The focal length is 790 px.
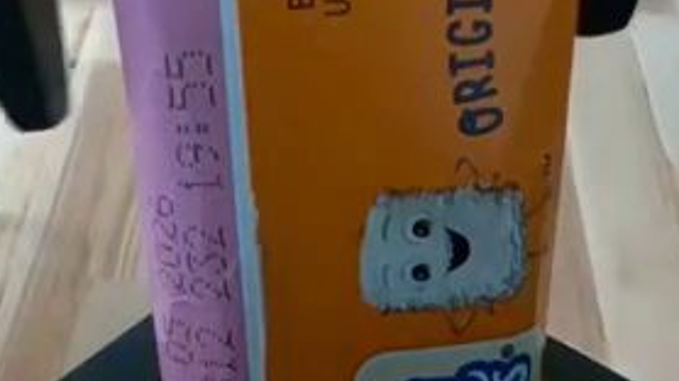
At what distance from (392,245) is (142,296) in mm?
366

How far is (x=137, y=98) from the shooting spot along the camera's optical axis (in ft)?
0.21

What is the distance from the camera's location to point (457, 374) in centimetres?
7.0

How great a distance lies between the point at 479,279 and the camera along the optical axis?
0.222ft

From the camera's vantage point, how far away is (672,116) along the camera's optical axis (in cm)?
48.6

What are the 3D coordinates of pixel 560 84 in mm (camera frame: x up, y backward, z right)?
(9, -66, 18)

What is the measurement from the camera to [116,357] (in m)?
0.08

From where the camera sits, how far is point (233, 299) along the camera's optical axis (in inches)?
2.60

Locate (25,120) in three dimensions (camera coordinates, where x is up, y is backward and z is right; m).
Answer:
(0.007, -0.073, -0.030)

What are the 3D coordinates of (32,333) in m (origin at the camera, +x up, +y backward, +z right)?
(-0.075, -0.398, -0.160)

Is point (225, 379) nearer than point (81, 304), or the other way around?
point (225, 379)

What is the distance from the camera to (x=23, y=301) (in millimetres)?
409

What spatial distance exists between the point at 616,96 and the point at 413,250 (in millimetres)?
464

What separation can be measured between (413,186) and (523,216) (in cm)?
1.0

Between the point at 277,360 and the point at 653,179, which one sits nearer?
the point at 277,360

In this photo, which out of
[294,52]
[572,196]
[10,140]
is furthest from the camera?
[10,140]

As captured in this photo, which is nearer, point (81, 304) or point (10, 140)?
point (81, 304)

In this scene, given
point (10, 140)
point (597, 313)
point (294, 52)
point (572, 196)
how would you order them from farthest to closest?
point (10, 140), point (572, 196), point (597, 313), point (294, 52)

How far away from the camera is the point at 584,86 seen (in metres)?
0.50

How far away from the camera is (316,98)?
0.202ft

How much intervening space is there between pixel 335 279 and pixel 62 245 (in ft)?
1.31

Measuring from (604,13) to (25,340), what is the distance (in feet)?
1.25
